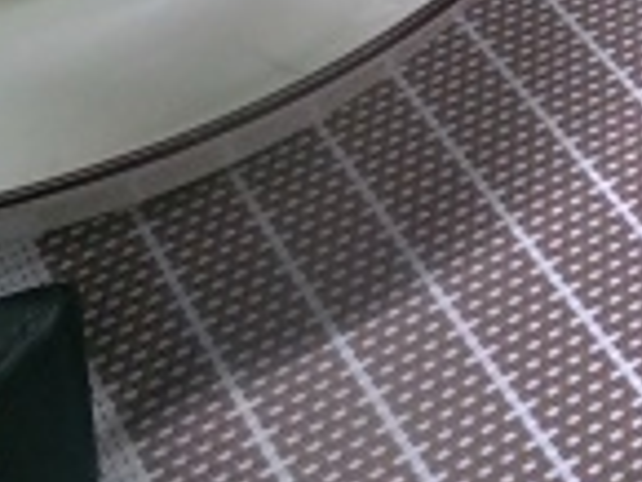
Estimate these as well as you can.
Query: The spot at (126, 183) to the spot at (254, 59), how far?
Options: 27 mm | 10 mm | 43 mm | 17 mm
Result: 43 mm
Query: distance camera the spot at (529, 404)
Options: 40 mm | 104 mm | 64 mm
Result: 104 mm
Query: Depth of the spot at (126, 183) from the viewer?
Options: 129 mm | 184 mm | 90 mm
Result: 90 mm
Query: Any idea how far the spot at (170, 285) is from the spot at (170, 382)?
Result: 12 mm
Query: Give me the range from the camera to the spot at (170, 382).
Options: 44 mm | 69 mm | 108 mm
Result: 108 mm
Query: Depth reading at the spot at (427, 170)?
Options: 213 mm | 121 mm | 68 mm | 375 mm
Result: 121 mm
